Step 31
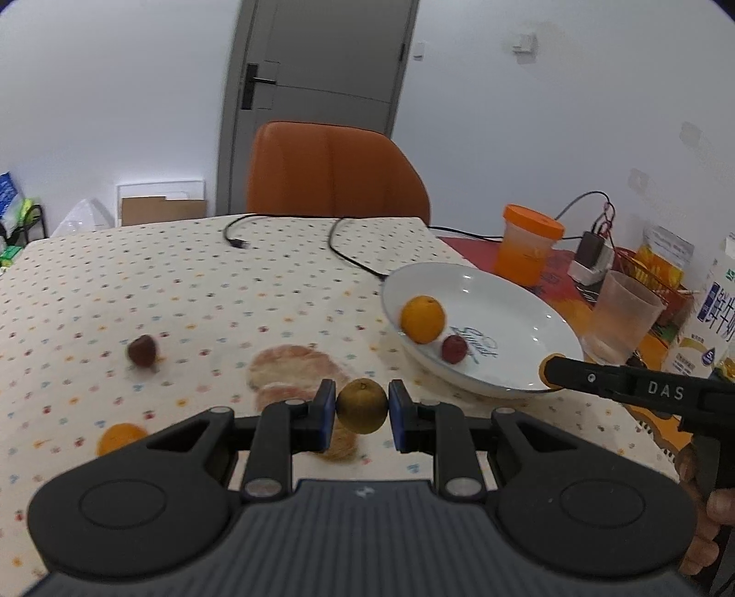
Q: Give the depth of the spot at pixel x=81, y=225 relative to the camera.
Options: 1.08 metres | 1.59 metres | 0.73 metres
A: 1.08 metres
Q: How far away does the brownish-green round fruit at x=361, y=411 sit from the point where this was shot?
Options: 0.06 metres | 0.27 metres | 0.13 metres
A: 0.13 metres
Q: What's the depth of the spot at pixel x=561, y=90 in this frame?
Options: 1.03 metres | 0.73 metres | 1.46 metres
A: 0.73 metres
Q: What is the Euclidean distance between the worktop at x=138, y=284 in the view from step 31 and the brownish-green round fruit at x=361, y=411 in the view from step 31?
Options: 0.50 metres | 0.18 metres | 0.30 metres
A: 0.30 metres
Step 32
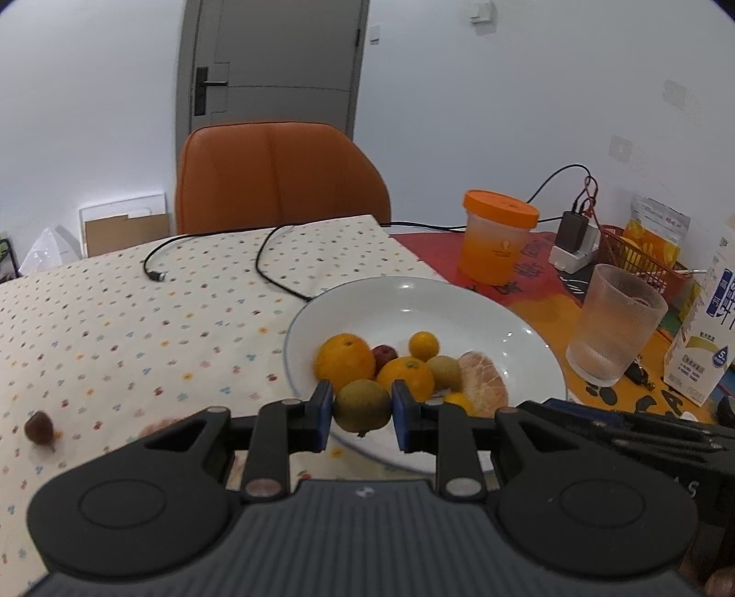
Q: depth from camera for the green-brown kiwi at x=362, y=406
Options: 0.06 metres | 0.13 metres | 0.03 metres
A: 0.13 metres
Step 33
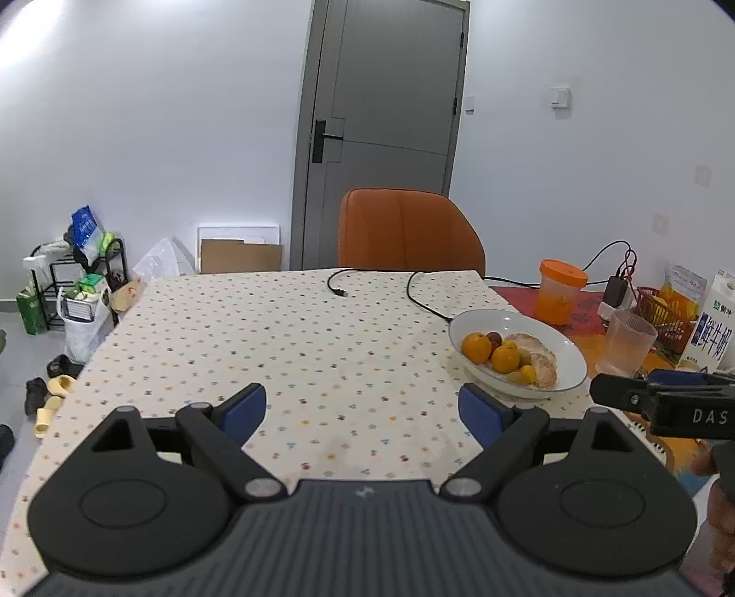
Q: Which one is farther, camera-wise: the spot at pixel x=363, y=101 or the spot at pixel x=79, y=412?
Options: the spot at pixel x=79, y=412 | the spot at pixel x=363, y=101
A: the spot at pixel x=363, y=101
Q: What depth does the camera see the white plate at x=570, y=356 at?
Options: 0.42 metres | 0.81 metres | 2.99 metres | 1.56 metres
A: 0.42 metres
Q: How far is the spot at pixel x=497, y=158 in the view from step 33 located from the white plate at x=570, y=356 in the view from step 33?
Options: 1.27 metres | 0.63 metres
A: 1.27 metres
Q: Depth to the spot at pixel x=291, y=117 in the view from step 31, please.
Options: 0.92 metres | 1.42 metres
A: 1.42 metres
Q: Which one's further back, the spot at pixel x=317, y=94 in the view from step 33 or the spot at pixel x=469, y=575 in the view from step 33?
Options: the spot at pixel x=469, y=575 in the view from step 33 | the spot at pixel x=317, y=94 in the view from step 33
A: the spot at pixel x=317, y=94 in the view from step 33
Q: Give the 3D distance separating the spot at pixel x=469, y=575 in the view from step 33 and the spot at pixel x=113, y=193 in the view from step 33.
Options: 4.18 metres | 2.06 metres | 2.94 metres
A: 2.06 metres
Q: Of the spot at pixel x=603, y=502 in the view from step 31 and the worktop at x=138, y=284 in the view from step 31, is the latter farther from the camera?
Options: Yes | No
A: Yes
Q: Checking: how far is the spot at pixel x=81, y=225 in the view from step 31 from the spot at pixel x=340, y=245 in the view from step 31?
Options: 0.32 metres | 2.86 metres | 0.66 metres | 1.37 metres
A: 1.37 metres
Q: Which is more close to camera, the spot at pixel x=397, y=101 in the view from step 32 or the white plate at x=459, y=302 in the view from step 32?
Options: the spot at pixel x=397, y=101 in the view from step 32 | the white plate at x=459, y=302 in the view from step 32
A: the white plate at x=459, y=302 in the view from step 32
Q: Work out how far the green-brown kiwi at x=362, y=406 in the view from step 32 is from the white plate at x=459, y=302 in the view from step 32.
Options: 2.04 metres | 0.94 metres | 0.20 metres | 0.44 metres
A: 0.20 metres
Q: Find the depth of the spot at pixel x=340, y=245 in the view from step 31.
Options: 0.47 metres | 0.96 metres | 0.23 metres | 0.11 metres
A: 0.47 metres
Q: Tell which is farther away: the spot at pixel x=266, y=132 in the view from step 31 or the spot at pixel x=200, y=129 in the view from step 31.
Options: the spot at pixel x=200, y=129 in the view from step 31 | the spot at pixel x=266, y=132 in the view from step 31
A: the spot at pixel x=200, y=129 in the view from step 31
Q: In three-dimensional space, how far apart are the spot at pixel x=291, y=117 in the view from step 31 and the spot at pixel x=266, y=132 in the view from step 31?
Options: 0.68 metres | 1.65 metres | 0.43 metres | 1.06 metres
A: 1.06 metres
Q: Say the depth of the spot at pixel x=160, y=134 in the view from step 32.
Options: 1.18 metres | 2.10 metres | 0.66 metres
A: 1.18 metres
